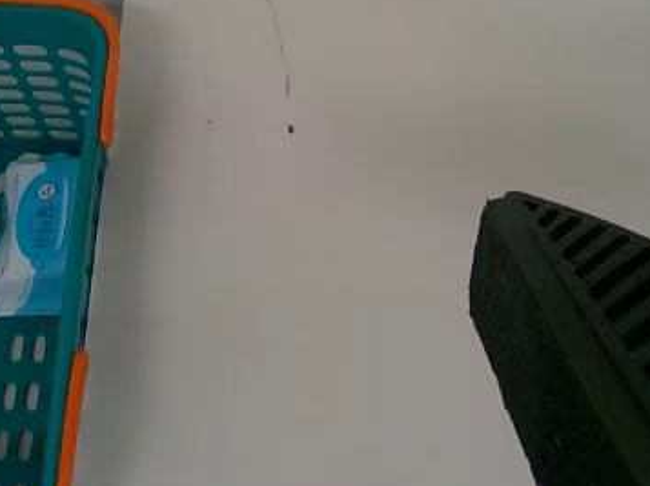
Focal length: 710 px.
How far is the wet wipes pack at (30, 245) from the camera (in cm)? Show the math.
Real size ≈ 12.9 cm
Endpoints: (22, 315), (42, 156)
Apparent size = √((42 - 22)² + (315 - 156)²) = 160 px
Depth = focal length × real size / apparent size = 710 × 12.9 / 160 = 57.2 cm
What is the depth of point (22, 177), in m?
0.58
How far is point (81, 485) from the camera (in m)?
0.40
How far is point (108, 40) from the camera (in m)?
0.46
